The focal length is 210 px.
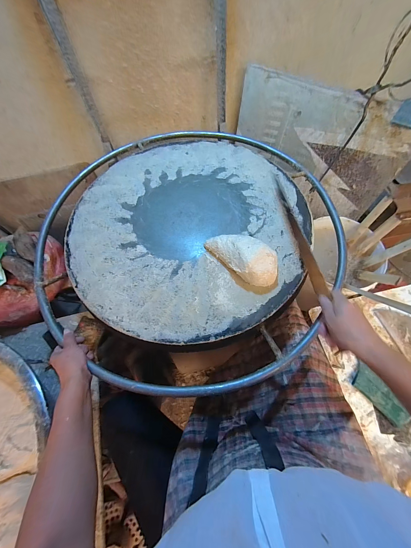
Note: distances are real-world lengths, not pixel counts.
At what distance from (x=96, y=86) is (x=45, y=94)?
15.5 centimetres

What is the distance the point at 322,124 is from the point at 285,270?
0.600 meters

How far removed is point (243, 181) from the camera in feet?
2.019

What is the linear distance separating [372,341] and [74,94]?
1026mm

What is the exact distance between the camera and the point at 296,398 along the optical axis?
46.5cm

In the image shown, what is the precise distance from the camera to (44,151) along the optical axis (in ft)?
2.629

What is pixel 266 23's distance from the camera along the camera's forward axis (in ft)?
2.188

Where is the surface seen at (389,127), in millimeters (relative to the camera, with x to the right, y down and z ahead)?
(561, -447, 649)

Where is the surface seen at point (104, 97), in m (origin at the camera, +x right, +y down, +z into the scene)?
(-0.337, -0.590, 0.712)

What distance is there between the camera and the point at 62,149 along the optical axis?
0.820 meters

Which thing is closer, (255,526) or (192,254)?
(255,526)

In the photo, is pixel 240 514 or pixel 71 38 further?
pixel 71 38

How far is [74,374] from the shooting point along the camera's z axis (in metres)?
0.396

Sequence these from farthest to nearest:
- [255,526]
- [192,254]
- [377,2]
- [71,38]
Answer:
[377,2], [71,38], [192,254], [255,526]

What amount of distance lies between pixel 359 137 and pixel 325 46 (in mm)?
374

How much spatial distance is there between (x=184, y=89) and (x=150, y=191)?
45.0cm

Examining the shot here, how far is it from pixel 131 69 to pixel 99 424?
105.2 centimetres

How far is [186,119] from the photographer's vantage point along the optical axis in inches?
33.13

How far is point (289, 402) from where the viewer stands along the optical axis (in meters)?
0.465

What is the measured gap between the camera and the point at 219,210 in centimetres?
57.1

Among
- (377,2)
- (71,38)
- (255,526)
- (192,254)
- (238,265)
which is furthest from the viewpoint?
(377,2)

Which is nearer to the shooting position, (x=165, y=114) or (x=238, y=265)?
(x=238, y=265)

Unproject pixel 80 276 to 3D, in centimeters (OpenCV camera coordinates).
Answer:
(-30.1, 0.7, 51.1)
